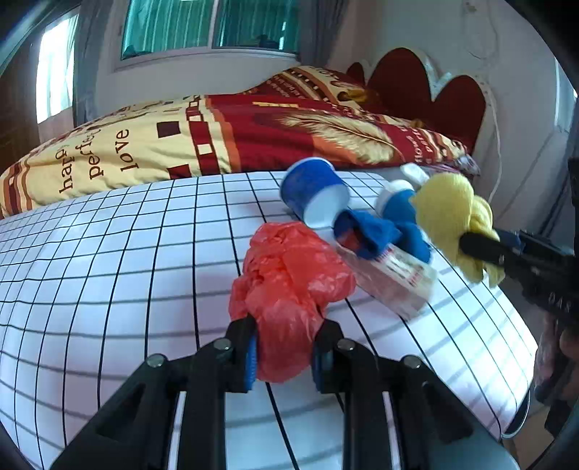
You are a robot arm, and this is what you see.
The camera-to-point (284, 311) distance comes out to 3.4in.
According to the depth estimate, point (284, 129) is 16.5in from the camera.
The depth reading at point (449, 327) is 6.9in.
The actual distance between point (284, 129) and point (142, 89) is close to 65.8in.
